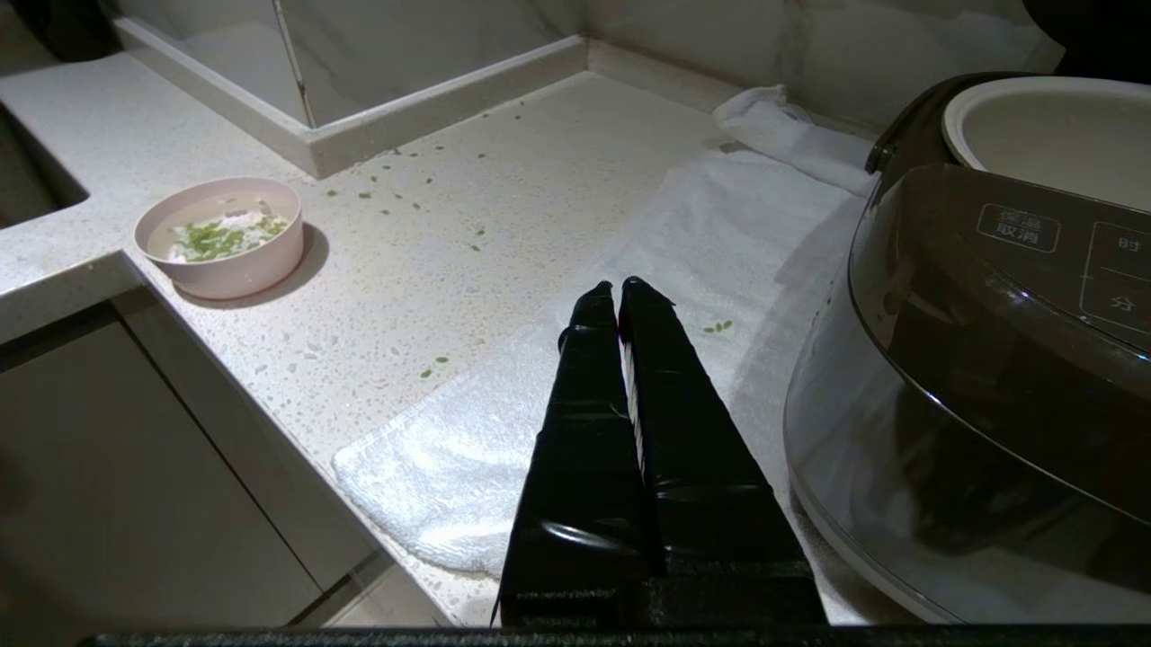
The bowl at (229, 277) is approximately 0.120 m in width.
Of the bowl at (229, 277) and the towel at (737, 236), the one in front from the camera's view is the bowl.
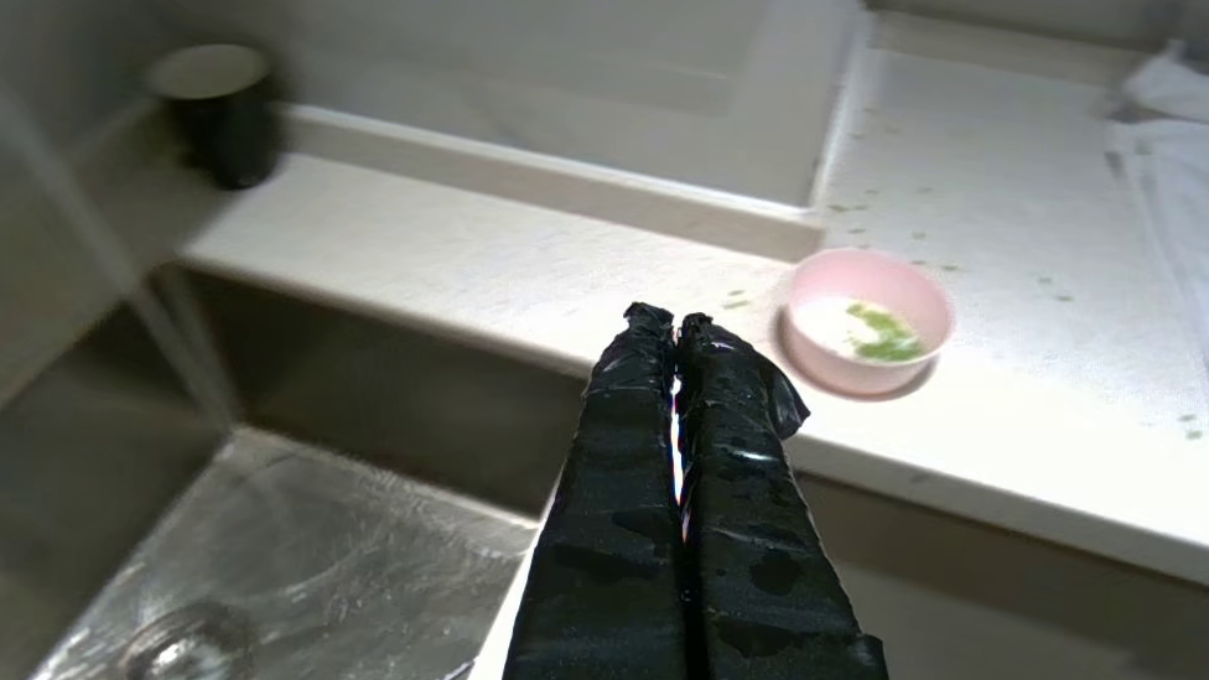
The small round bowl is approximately 0.116 m in width.
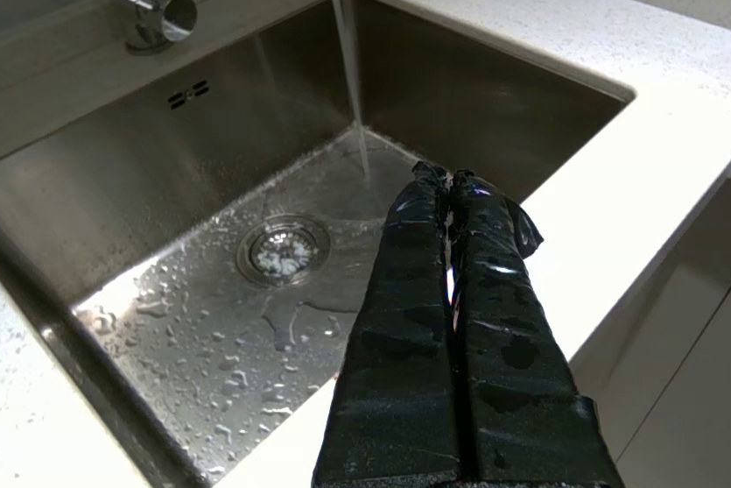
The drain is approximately 0.112 m in width.
